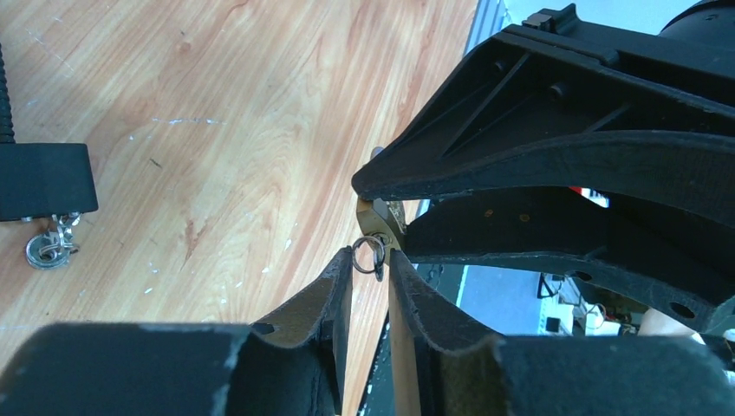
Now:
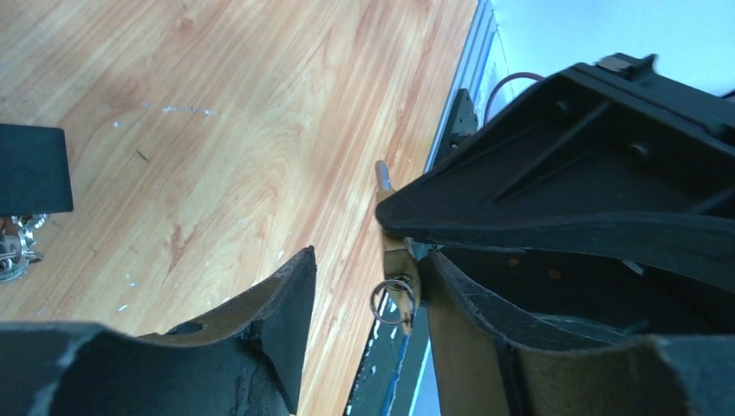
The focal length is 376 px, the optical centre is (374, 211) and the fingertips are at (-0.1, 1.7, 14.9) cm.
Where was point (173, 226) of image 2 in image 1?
[186, 221]
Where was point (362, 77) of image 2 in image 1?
[358, 76]
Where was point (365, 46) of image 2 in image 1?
[359, 47]
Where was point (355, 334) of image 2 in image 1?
[370, 317]
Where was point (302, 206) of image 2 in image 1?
[306, 199]
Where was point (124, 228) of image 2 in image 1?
[144, 224]
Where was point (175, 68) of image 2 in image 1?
[178, 86]
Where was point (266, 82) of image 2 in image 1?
[262, 90]
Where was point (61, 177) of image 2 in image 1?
[86, 182]
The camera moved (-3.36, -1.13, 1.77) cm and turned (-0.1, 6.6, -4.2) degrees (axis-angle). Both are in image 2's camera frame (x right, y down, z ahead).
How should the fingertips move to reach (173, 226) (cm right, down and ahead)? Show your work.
Same point in image 1: (186, 221)
Lens distortion: small
With the camera's turn undone = (186, 221) rotated by (0.1, -6.6, 4.2) degrees = (128, 205)
Parallax in x = 128 - 173 = -45 px
Pixels from centre = 128 - 374 = -246 px
Depth = (focal length * move right - pixels from centre * move ahead) / parallax = (376 * (-3.36) - (-246) * 1.77) / (-45) = (-1263.36 - (-435.42)) / (-45) = -827.94 / (-45) = 18.4 cm
Right of the camera = (x - centre x) * depth / focal length = (173 - 374) * 18.4 / 376 = -9.8 cm
Down from the camera = (y - centre y) * depth / focal length = (226 - 211) * 18.4 / 376 = 0.7 cm
Offset = (right, down, depth) - fingertips = (-9.8, 0.7, 18.4) - (-0.1, 1.7, 14.9) = (-9.7, -1.0, 3.5) cm
Would closing now pinch that exact spot? no
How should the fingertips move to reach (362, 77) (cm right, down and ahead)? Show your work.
Same point in image 1: (358, 76)
Lens distortion: small
With the camera's turn undone = (358, 76) rotated by (0.1, -6.6, 4.2) degrees = (324, 71)
Parallax in x = 324 - 362 = -38 px
Pixels from centre = 324 - 374 = -50 px
Depth = (focal length * move right - pixels from centre * move ahead) / parallax = (376 * (-3.36) - (-50) * 1.77) / (-38) = (-1263.36 - (-88.5)) / (-38) = -1174.86 / (-38) = 30.9 cm
Right of the camera = (x - centre x) * depth / focal length = (362 - 374) * 30.9 / 376 = -1.0 cm
Down from the camera = (y - centre y) * depth / focal length = (77 - 211) * 30.9 / 376 = -11.0 cm
Offset = (right, down, depth) - fingertips = (-1.0, -11.0, 30.9) - (-0.1, 1.7, 14.9) = (-0.9, -12.7, 16.0) cm
Would closing now pinch that exact spot? no
